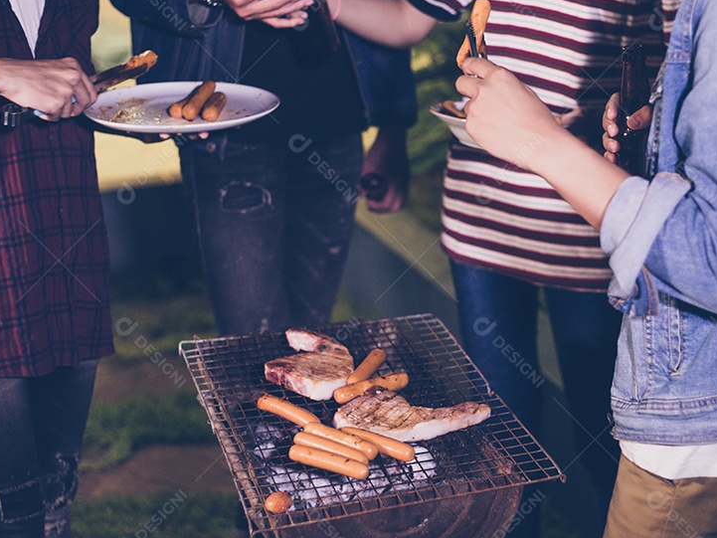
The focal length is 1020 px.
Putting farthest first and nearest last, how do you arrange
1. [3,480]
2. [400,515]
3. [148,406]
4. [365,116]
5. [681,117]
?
[148,406] > [365,116] > [3,480] > [400,515] > [681,117]

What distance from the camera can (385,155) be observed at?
3.38m

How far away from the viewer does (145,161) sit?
21.9ft

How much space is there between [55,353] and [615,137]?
147 cm

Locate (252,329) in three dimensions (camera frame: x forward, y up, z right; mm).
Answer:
(3180, -188, -329)

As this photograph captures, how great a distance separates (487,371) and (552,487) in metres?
1.29

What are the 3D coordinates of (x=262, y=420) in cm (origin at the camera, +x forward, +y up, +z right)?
(216, -32, -20)

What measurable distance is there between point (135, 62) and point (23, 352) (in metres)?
0.92

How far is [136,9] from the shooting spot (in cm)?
299

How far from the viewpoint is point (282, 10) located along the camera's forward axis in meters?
2.78

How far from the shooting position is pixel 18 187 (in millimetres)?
2471

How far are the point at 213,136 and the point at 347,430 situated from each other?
1.23 m

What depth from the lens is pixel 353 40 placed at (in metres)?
3.10

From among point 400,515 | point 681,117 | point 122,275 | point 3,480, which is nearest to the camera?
point 681,117

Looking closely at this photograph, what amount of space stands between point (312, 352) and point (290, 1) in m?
1.00

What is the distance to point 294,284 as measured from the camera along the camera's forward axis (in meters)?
3.36

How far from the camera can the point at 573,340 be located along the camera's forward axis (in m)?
2.67

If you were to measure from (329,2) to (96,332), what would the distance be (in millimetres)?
1151

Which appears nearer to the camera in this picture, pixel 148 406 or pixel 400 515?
pixel 400 515

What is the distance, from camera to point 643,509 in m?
1.78

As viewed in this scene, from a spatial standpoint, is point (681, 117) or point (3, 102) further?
point (3, 102)

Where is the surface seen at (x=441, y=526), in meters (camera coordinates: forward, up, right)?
(2.07, -0.53, 0.17)

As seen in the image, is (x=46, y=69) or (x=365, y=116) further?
(x=365, y=116)
